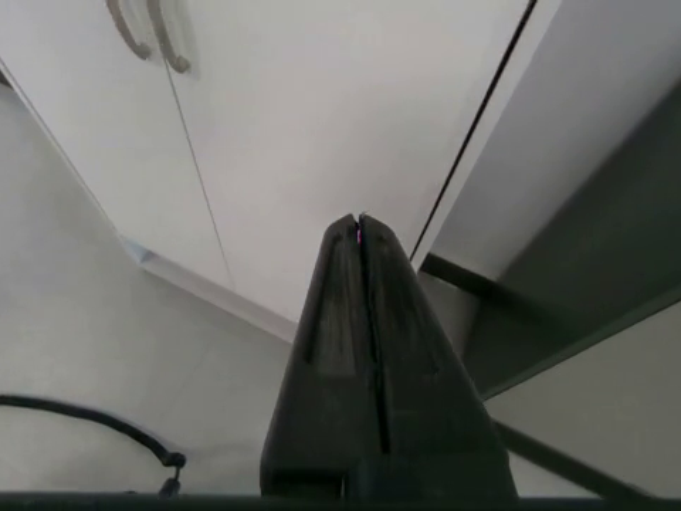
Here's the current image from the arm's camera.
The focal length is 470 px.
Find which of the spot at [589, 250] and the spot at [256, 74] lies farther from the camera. spot at [589, 250]
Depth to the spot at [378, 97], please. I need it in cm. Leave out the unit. 37.6
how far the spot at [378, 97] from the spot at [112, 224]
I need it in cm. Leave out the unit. 67.7
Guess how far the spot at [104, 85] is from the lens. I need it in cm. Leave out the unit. 51.3
